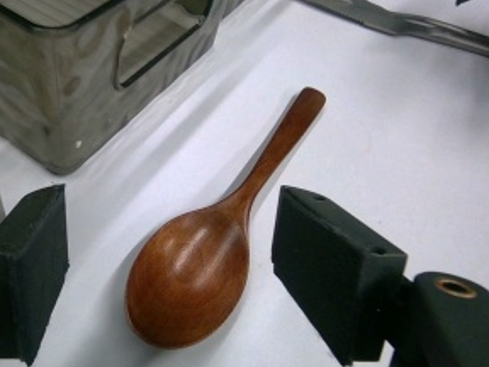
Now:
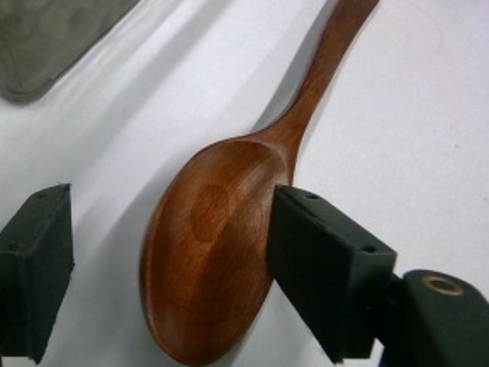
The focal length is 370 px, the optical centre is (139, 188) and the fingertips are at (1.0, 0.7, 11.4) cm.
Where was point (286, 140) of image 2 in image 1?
[236, 207]
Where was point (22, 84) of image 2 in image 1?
[64, 160]
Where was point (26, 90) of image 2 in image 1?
[65, 165]
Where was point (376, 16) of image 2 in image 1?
[319, 123]
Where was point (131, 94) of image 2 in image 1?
[141, 172]
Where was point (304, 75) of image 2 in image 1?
[256, 162]
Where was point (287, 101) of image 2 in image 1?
[242, 181]
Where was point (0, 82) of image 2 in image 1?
[47, 158]
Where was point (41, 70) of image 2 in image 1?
[78, 150]
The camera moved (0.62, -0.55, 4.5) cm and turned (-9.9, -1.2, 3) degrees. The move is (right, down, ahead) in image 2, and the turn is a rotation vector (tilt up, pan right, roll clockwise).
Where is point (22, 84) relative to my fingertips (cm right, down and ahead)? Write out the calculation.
Match in image 1: (64, 160)
Lens distortion: small
Without the rotation = (64, 160) rotated by (9.9, 1.2, -3) degrees = (67, 98)
Shift in x = 67 − 22 = 45 px
Pixels from centre = 67 − 139 = -72 px
Depth = (focal length × move right − pixels from centre × move ahead) ÷ shift = (370 × 0.62 − (-72) × 4.5) ÷ 45 = (229.4 − (-324)) ÷ 45 = 553.4 ÷ 45 = 12.3 cm
Right of the camera = (x − centre x) × depth ÷ focal length = (22 − 139) × 12.3 ÷ 370 = -3.9 cm
Down from the camera = (y − centre y) × depth ÷ focal length = (84 − 188) × 12.3 ÷ 370 = -3.5 cm
Offset = (right, down, depth) − fingertips = (-3.9, -3.5, 12.3) − (1.0, 0.7, 11.4) = (-4.9, -4.2, 0.9) cm
Would closing now pinch that exact spot? no
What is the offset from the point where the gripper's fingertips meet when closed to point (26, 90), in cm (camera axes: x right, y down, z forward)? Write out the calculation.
Match in image 1: (65, 165)
Lens distortion: small
Without the rotation = (65, 165) rotated by (9.9, 1.2, -3) degrees = (68, 104)
Shift in x = 68 − 26 = 42 px
Pixels from centre = 68 − 139 = -71 px
Depth = (focal length × move right − pixels from centre × move ahead) ÷ shift = (370 × 0.62 − (-71) × 4.5) ÷ 42 = (229.4 − (-319.5)) ÷ 42 = 548.9 ÷ 42 = 13.1 cm
Right of the camera = (x − centre x) × depth ÷ focal length = (26 − 139) × 13.1 ÷ 370 = -4.0 cm
Down from the camera = (y − centre y) × depth ÷ focal length = (90 − 188) × 13.1 ÷ 370 = -3.5 cm
Offset = (right, down, depth) − fingertips = (-4.0, -3.5, 13.1) − (1.0, 0.7, 11.4) = (-5.0, -4.2, 1.7) cm
Would closing now pinch that exact spot? no
